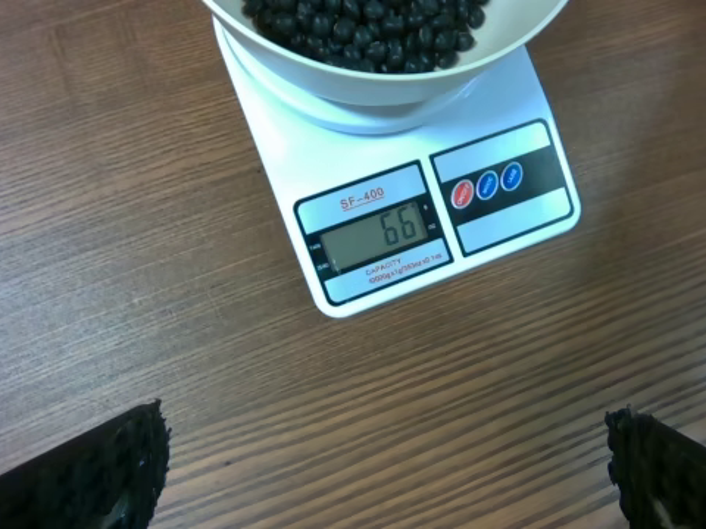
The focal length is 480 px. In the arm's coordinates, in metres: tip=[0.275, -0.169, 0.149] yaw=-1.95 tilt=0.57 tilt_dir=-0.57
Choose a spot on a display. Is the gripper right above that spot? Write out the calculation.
Display: at (390, 229)
Going straight down, the gripper lands at: (360, 358)
Offset right in the picture ≈ 0.013 m
Offset up in the picture ≈ 0.067 m
Picture right, in the arm's axes = (cos(yaw), sin(yaw)) = (cos(-1.95), sin(-1.95)) = (-0.370, -0.929)
Picture up, in the arm's axes = (-sin(yaw), cos(yaw)) = (0.929, -0.370)
Move = offset right × picture right + offset up × picture up = 0.013 × (-0.370, -0.929) + 0.067 × (0.929, -0.370) = (0.057, -0.037) m
Goal = tip + move = (0.275, -0.169) + (0.057, -0.037) = (0.332, -0.206) m
Length of the move = √(0.057² + (-0.037)²) = 0.068 m
Lined up (within 0.02 m)? 0.068 ≥ 0.02, so no
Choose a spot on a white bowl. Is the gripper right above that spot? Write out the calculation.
White bowl: at (406, 90)
Going straight down, the gripper lands at: (360, 358)
Offset right in the picture ≈ 0.011 m
Offset up in the picture ≈ 0.105 m
Picture right, in the arm's axes = (cos(yaw), sin(yaw)) = (cos(-1.95), sin(-1.95)) = (-0.370, -0.929)
Picture up, in the arm's axes = (-sin(yaw), cos(yaw)) = (0.929, -0.370)
Move = offset right × picture right + offset up × picture up = 0.011 × (-0.370, -0.929) + 0.105 × (0.929, -0.370) = (0.093, -0.049) m
Goal = tip + move = (0.275, -0.169) + (0.093, -0.049) = (0.368, -0.218) m
Length of the move = √(0.093² + (-0.049)²) = 0.105 m
Lined up (within 0.02 m)? 0.105 ≥ 0.02, so no
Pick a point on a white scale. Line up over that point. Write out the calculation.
White scale: at (422, 188)
Going straight down, the gripper lands at: (360, 358)
Offset right in the picture ≈ 0.029 m
Offset up in the picture ≈ 0.087 m
Picture right, in the arm's axes = (cos(yaw), sin(yaw)) = (cos(-1.95), sin(-1.95)) = (-0.370, -0.929)
Picture up, in the arm's axes = (-sin(yaw), cos(yaw)) = (0.929, -0.370)
Move = offset right × picture right + offset up × picture up = 0.029 × (-0.370, -0.929) + 0.087 × (0.929, -0.370) = (0.070, -0.059) m
Goal = tip + move = (0.275, -0.169) + (0.070, -0.059) = (0.345, -0.228) m
Length of the move = √(0.070² + (-0.059)²) = 0.092 m
Lined up before moving (within 0.02 m)? 0.092 ≥ 0.02, so no
